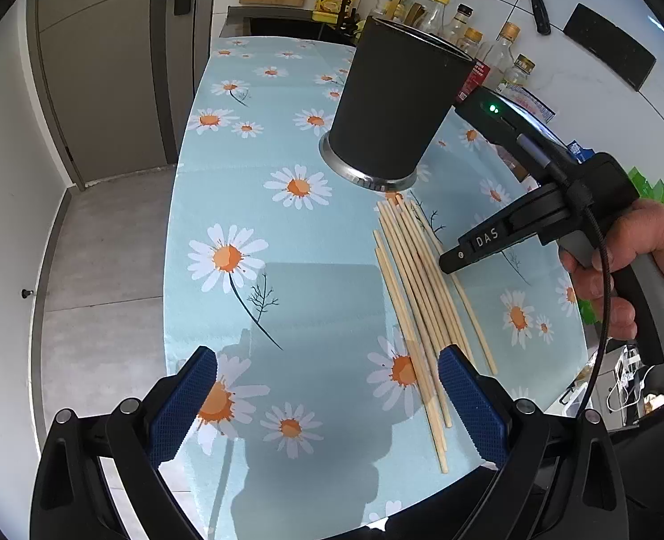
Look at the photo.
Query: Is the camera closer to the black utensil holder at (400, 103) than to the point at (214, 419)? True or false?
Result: false
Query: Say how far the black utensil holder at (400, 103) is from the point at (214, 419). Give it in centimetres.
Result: 28 cm
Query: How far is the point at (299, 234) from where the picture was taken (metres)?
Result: 0.23 m
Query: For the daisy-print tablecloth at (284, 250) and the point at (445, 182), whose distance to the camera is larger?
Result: the point at (445, 182)
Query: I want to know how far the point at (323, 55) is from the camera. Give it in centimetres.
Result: 49 cm
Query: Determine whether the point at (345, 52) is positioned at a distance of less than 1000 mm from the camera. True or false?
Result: true
